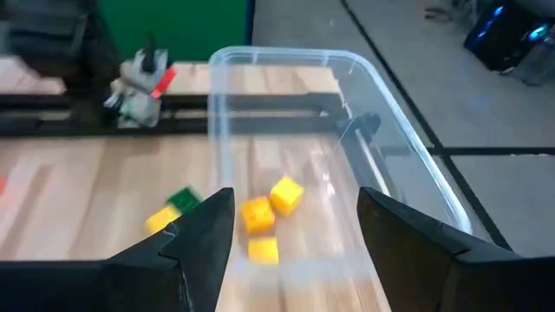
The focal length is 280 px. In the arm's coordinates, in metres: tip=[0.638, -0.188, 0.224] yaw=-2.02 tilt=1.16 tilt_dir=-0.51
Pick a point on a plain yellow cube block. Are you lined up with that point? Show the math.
Plain yellow cube block: at (258, 217)
Going straight down, the gripper lands: below the image
Offset right in the image ≈ -0.006 m
Offset up in the image ≈ 0.115 m
Image right, in the arm's axes = (cos(yaw), sin(yaw)) = (cos(-2.02), sin(-2.02)) = (-0.434, -0.901)
Image up, in the arm's axes = (-sin(yaw), cos(yaw)) = (0.901, -0.434)
Move = offset right × image right + offset up × image up = -0.006 × (-0.434, -0.901) + 0.115 × (0.901, -0.434) = (0.106, -0.045) m
New position = tip + move = (0.638, -0.188) + (0.106, -0.045) = (0.744, -0.233) m
Length of the move = √(0.106² + (-0.045)²) = 0.115 m
Lined up (within 0.02 m)? 0.115 ≥ 0.02, so no
